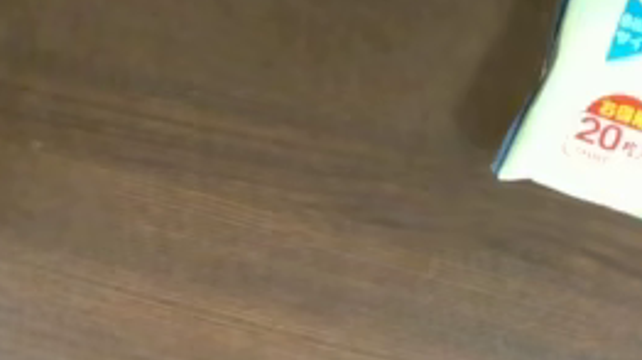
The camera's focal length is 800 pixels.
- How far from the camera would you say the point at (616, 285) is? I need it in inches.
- Estimated at 15.5 in.
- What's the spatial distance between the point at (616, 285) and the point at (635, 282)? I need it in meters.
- approx 0.010 m
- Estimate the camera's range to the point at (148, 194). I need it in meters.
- 0.375 m or so.
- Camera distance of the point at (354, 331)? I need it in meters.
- It's roughly 0.381 m from the lens.
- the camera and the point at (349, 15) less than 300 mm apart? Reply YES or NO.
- NO
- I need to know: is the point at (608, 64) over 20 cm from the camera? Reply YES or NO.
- YES
